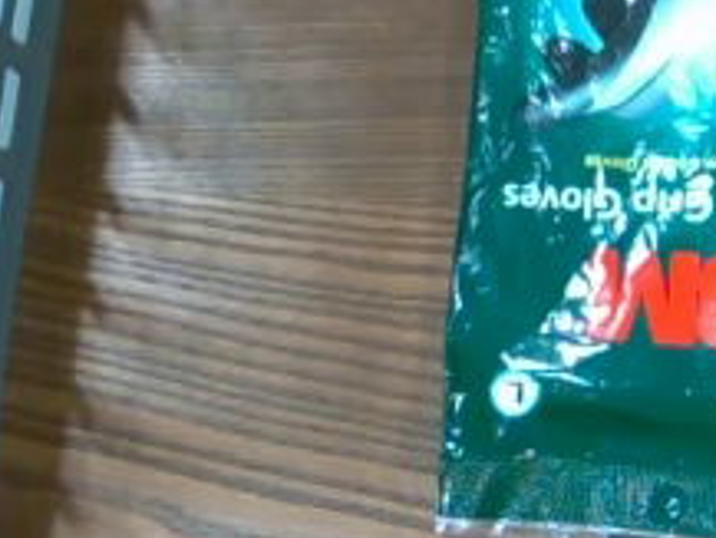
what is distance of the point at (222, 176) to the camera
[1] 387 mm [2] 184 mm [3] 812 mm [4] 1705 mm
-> 1
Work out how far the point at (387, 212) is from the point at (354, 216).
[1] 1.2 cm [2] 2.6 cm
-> 1
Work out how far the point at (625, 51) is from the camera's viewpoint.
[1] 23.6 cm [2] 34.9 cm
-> 2
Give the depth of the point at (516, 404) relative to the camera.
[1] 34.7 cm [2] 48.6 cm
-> 1
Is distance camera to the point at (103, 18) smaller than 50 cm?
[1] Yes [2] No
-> 1
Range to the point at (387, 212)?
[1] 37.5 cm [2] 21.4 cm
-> 1
